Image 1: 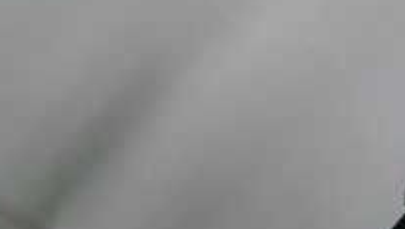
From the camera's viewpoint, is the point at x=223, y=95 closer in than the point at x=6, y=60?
no
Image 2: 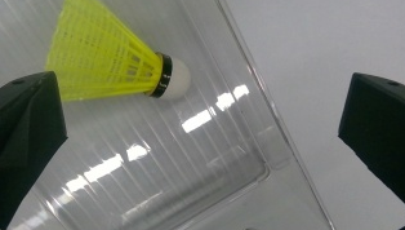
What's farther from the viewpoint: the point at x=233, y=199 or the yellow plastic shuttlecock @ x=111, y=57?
the point at x=233, y=199
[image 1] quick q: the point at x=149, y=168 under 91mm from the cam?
no
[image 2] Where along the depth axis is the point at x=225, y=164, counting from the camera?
214mm
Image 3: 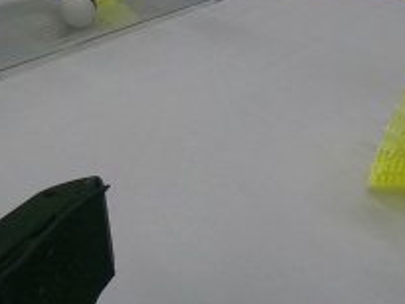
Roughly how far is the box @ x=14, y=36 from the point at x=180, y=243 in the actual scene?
242mm
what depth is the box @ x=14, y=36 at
349mm
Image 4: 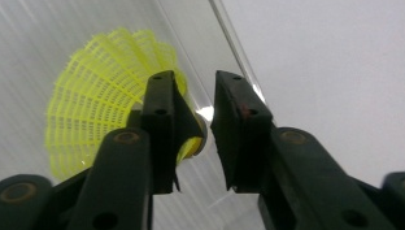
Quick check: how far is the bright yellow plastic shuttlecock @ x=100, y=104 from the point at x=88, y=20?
49mm
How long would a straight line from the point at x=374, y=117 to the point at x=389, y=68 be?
37mm
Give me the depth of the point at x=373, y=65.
206mm
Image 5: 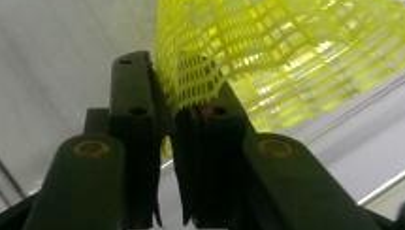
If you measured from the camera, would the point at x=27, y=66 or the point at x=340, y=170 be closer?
the point at x=27, y=66
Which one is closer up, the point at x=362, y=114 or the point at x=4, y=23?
the point at x=4, y=23
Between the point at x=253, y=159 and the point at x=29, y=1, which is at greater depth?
the point at x=29, y=1
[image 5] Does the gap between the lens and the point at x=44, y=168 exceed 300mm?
no
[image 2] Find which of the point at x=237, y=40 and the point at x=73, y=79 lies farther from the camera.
the point at x=237, y=40
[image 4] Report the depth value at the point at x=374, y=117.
218mm
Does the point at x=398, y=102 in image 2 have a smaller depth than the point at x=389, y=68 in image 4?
yes
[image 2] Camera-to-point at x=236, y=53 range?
191mm
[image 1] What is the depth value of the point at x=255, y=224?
188mm
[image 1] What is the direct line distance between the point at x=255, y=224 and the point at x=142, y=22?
98mm
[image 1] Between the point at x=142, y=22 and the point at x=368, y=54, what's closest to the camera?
the point at x=142, y=22
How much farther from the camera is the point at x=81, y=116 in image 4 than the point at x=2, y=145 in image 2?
70mm
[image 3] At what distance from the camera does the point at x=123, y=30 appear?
388mm
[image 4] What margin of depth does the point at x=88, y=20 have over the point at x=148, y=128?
59mm
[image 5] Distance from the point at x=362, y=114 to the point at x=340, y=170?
25mm
